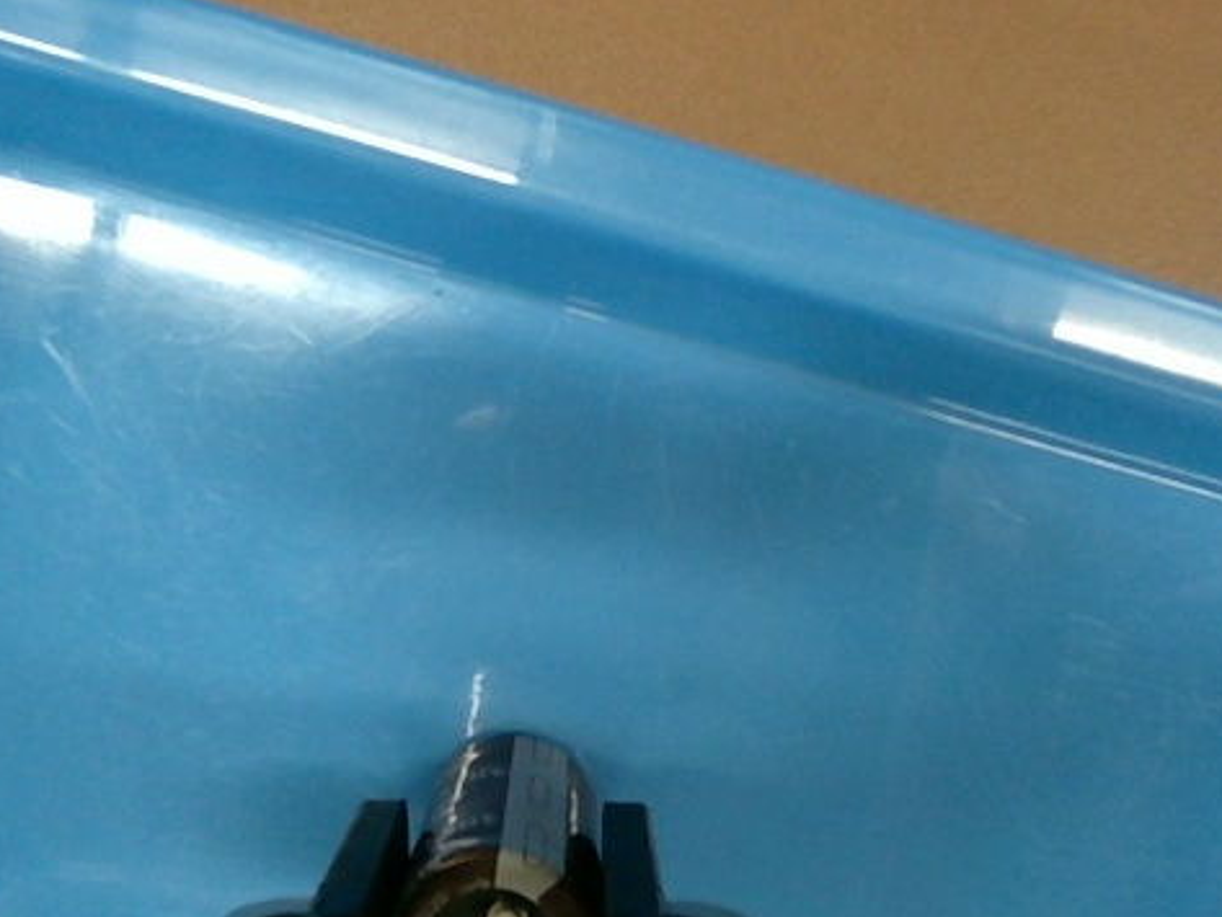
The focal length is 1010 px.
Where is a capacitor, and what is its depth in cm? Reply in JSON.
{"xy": [497, 882], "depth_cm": 13.3}
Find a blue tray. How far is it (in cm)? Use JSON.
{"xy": [120, 538], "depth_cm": 16.8}
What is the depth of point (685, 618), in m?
0.17
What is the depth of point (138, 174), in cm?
15.5
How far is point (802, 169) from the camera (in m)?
0.16
